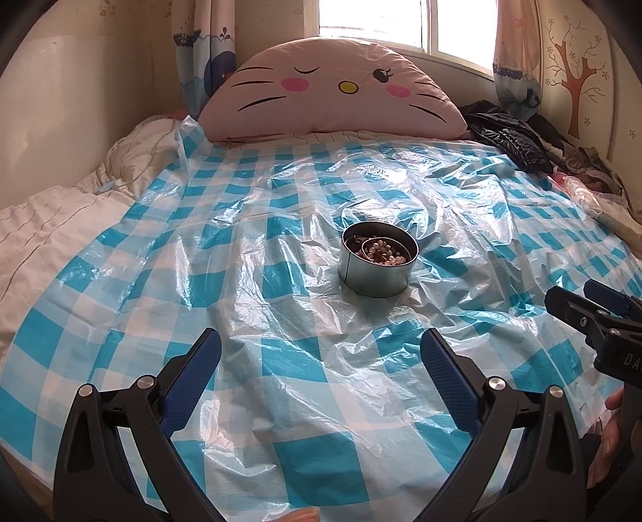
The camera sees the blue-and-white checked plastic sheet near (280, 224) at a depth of 377 mm.
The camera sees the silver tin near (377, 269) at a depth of 269 mm.
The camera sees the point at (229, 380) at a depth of 190 mm.
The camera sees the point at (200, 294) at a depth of 280 mm.
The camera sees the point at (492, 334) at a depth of 210 mm.
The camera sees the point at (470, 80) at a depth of 881 mm.
